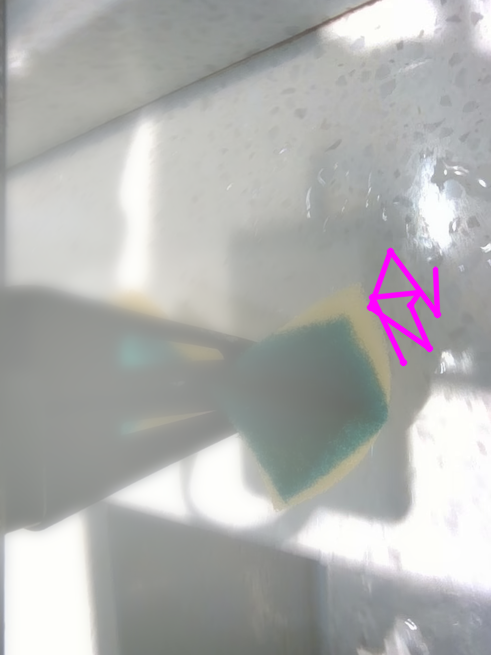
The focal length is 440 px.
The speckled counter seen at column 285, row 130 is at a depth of 0.128 metres.
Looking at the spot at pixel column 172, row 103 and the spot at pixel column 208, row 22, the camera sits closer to the spot at pixel column 208, row 22.
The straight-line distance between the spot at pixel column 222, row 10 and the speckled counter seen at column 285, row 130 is 0.033 metres.
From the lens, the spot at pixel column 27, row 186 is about 0.206 metres away.
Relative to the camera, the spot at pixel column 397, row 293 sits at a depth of 0.118 metres.
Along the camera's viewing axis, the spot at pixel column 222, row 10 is 0.116 metres out.
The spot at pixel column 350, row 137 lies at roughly 0.118 metres from the camera.
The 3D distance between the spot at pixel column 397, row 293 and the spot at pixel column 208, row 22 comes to 0.088 metres.
